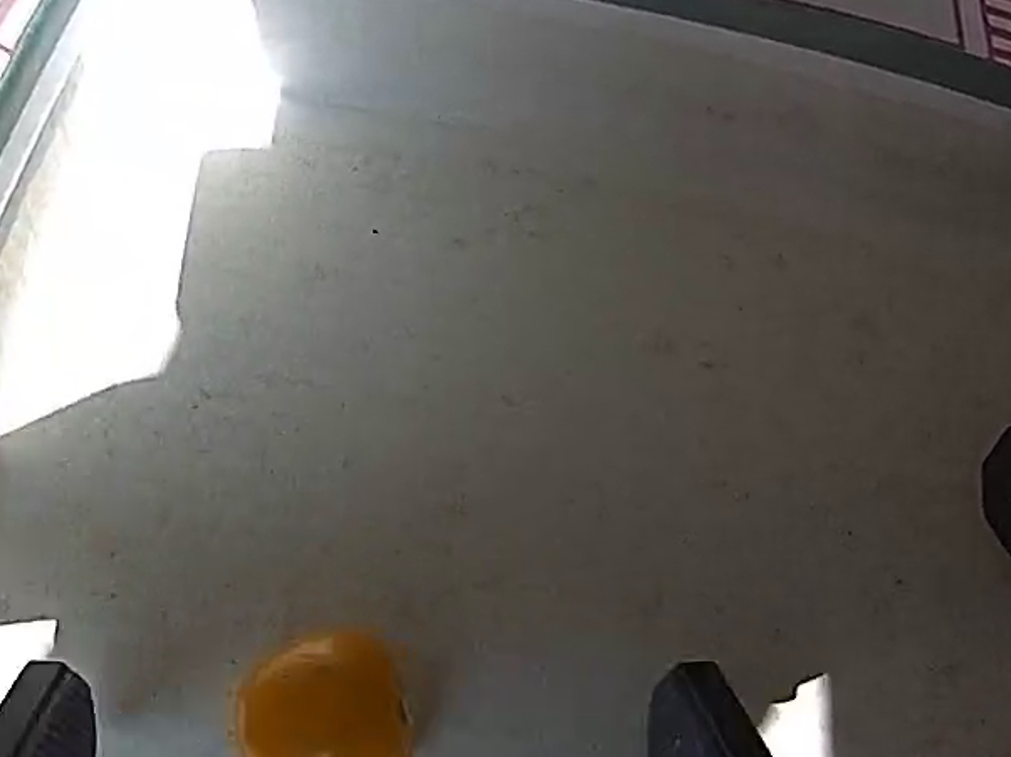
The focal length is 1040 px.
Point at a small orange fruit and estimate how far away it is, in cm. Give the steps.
Location: (323, 720)
Edges: (234, 745), (408, 709)
Apparent size = √((408 - 234)² + (745 - 709)²) = 178 px
True size ≈ 2.1 cm
Depth = focal length · true size / apparent size = 1040 · 2.1 / 178 = 12.3 cm
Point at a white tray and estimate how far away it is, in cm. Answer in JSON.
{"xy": [696, 306], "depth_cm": 15.1}
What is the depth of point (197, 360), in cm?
15.1
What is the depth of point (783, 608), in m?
0.132
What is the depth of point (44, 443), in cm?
14.6
